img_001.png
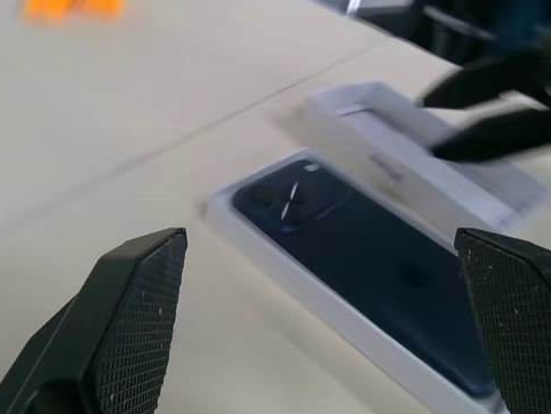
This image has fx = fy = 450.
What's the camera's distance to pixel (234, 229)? 0.246 metres.
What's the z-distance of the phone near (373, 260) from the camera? 0.244 metres.
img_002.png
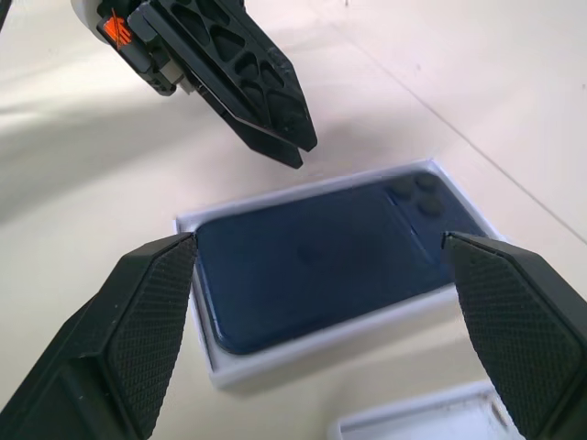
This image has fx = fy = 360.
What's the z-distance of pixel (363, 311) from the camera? 0.179 metres.
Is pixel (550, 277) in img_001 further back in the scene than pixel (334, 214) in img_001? No.
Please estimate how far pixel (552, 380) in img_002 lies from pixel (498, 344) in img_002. 0.015 metres.
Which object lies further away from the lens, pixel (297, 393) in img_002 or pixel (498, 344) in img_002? Pixel (297, 393) in img_002.
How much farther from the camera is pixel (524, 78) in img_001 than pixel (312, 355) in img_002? 0.086 metres.
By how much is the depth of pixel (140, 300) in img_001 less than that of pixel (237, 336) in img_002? 0.088 metres.
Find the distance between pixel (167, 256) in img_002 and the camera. 0.081 metres.
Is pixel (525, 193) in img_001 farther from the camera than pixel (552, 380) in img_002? Yes.
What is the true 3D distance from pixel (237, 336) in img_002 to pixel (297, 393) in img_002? 0.037 metres.
